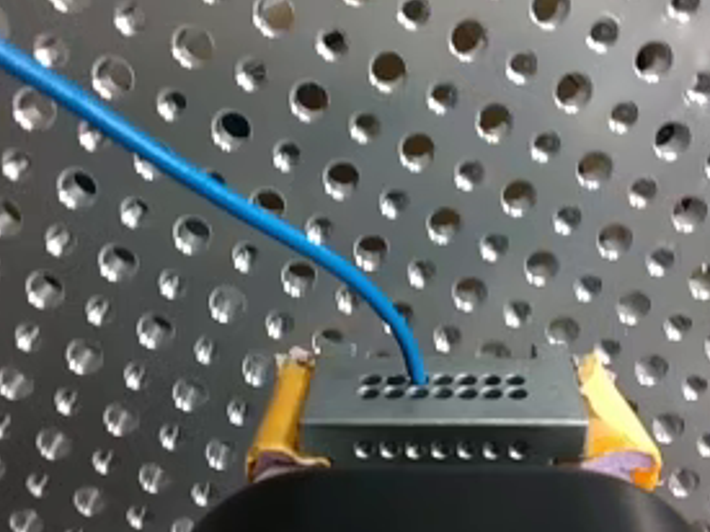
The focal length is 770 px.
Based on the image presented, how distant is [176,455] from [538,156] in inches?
5.04

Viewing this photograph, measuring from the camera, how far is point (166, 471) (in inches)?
8.85

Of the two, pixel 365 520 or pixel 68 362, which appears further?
pixel 68 362

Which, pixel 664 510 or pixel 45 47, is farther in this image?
pixel 45 47

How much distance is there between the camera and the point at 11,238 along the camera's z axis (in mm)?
200

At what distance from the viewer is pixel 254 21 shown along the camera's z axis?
18.1 cm

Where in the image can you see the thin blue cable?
(197,184)

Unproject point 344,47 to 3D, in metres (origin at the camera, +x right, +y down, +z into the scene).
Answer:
(-0.002, -0.051, 0.185)

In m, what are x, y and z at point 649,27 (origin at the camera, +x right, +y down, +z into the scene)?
(0.069, -0.056, 0.180)

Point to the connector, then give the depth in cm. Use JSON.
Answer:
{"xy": [445, 417], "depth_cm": 10.9}

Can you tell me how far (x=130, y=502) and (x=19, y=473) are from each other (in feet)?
0.10

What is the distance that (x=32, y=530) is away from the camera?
0.23 meters

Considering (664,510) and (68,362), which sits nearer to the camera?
(664,510)

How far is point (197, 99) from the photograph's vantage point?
0.19 meters

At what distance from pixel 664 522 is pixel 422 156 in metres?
0.13

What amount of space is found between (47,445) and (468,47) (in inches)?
6.11

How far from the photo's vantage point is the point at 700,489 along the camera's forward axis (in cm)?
22.4

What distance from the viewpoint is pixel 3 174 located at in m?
0.20

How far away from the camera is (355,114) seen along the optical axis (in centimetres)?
18.8
